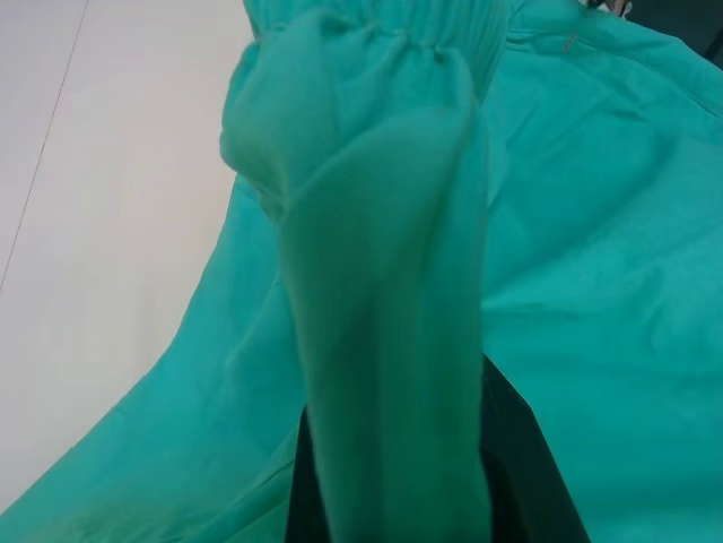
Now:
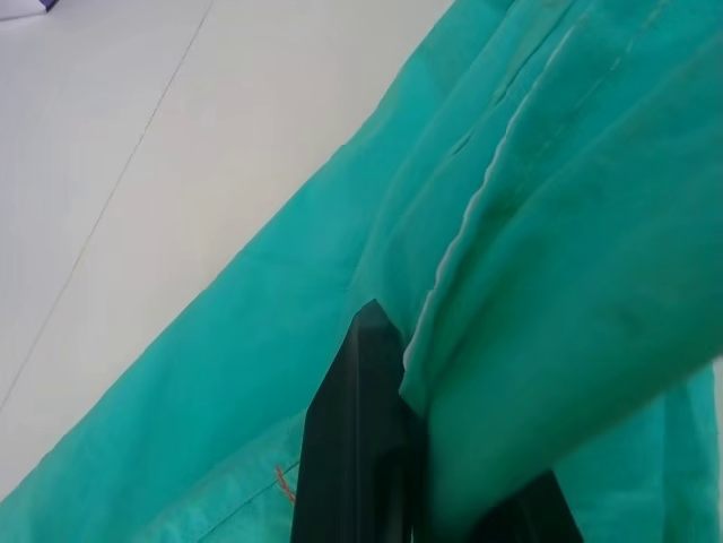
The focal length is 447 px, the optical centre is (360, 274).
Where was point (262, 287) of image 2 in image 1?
[146, 417]
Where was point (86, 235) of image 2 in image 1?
out of view
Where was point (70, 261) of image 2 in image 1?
out of view
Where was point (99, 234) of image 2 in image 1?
out of view
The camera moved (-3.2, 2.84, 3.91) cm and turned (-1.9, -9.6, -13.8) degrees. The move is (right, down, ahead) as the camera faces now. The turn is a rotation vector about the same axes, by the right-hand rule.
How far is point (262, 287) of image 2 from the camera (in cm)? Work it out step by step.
Same point in image 1: (146, 417)
Lens distortion: small
Corrected for the turn = (146, 417) rotated by (1.9, 9.6, 13.8) degrees = (209, 350)
Disparity in y = 350 − 287 = 63 px
Pixels from centre = 350 − 274 = 76 px
Depth = (focal length × move down − pixels from centre × move ahead) ÷ disparity = (447 × 2.84 − 76 × 3.91) ÷ 63 = (1269.48 − 297.16) ÷ 63 = 972.32 ÷ 63 = 15.4 cm
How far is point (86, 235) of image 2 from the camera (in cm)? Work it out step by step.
Same point in image 1: out of view, so can't triangulate
Depth ≈ 21.8 cm
